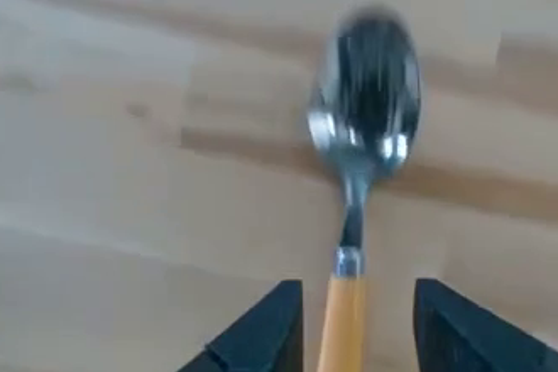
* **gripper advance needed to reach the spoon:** 10.7 cm
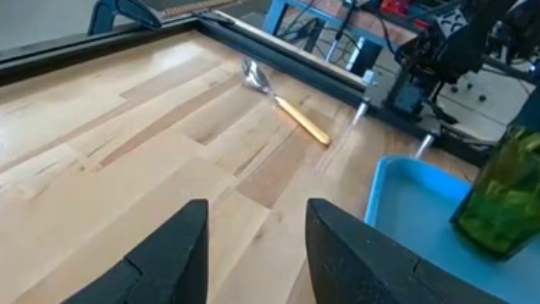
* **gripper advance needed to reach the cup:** 28.9 cm
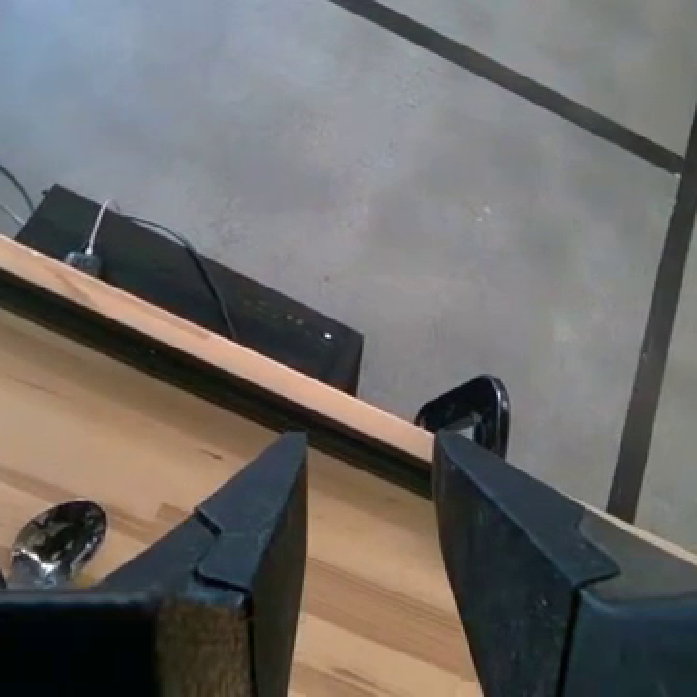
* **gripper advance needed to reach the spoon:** 21.3 cm
